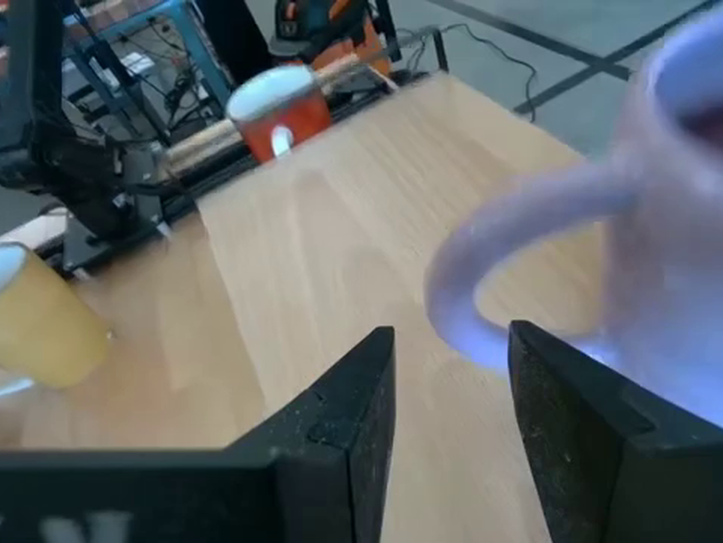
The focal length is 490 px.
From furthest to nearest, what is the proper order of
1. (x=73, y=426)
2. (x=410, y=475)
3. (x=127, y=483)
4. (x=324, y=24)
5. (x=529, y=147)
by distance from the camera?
(x=324, y=24), (x=73, y=426), (x=529, y=147), (x=410, y=475), (x=127, y=483)

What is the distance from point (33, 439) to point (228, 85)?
178.0 centimetres

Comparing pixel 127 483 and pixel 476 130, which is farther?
pixel 476 130

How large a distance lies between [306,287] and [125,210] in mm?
443

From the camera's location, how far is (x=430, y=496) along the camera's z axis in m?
0.158

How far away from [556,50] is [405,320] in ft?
7.440

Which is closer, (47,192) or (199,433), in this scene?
(199,433)

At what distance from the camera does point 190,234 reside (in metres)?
0.580

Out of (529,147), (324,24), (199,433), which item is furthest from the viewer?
(324,24)

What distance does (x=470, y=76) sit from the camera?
214.9cm

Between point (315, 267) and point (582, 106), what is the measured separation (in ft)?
6.029

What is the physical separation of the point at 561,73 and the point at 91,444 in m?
2.097

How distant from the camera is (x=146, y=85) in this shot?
2.799 metres

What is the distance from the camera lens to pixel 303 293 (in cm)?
24.3

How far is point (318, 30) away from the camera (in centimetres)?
185.8

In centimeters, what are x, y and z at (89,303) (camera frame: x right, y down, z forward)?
(-29.8, 3.6, 55.7)

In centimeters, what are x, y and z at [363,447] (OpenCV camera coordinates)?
(0.0, 2.5, 7.0)

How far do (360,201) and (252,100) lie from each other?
0.271 meters

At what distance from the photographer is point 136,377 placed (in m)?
0.458

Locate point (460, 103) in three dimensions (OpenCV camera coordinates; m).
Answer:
(0.064, -0.109, 0.310)

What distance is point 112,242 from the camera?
1.927 feet

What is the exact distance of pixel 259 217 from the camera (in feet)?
0.975

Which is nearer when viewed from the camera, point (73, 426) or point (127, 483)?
point (127, 483)
